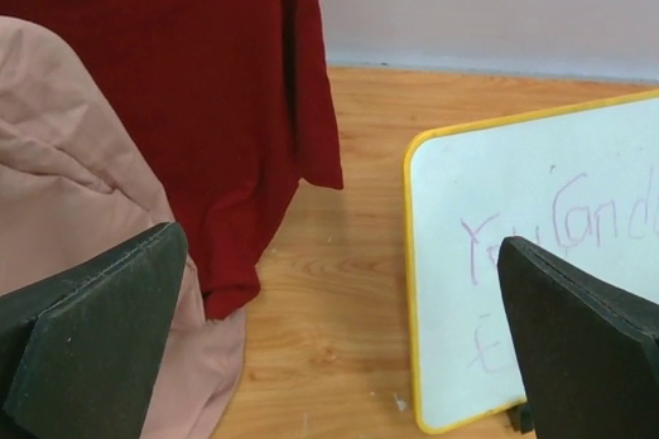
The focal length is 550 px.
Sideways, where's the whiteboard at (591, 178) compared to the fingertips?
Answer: 21.3 cm to the right
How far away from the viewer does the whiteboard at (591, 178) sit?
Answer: About 47.2 cm
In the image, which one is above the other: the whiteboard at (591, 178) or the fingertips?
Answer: The whiteboard at (591, 178)
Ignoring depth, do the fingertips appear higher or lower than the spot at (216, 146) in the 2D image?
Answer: Lower
